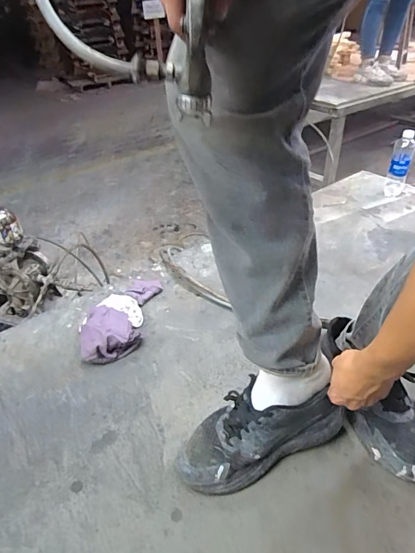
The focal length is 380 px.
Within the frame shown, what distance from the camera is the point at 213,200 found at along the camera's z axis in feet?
1.44

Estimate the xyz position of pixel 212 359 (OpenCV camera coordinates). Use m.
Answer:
(0.011, 0.176, 0.800)

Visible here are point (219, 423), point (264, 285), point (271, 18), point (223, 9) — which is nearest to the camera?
point (223, 9)

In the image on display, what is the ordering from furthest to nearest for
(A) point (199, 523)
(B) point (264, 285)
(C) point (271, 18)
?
(A) point (199, 523) > (B) point (264, 285) > (C) point (271, 18)

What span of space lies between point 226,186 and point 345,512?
502mm

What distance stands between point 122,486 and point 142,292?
46.4cm

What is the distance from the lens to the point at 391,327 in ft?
1.38

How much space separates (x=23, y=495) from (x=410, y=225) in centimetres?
120.4

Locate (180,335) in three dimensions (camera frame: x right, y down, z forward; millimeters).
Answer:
(-61, 134, 857)

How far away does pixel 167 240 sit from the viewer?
7.582 ft

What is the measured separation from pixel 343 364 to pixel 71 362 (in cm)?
56.0

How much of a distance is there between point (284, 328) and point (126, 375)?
0.40 metres

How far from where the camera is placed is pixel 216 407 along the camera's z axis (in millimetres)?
708

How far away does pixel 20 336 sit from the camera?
2.853ft

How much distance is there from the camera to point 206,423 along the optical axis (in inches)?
24.66

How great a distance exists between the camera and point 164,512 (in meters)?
0.57

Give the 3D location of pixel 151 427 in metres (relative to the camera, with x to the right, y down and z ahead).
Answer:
(-0.101, 0.274, 0.680)

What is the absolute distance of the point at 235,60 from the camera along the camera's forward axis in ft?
1.18

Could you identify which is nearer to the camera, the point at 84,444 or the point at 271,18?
the point at 271,18

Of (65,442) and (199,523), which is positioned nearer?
(199,523)

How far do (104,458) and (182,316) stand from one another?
366 millimetres

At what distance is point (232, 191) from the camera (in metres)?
0.43

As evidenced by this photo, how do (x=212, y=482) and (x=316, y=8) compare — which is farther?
(x=212, y=482)
